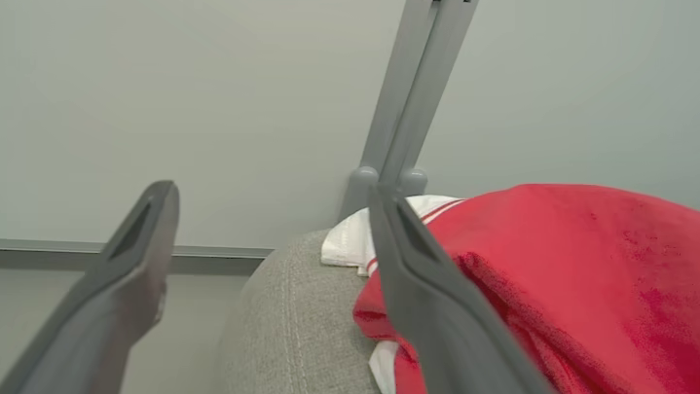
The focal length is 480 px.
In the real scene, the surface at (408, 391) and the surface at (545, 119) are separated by 53.5 cm, point to point.
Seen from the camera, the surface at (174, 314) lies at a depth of 66.9 cm.
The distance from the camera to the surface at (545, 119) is 67.8 cm.
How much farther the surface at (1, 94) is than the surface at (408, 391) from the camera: 24.3 cm.
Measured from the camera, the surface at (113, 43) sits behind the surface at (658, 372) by 28.1 cm.
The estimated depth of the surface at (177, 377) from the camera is 59.8 cm.
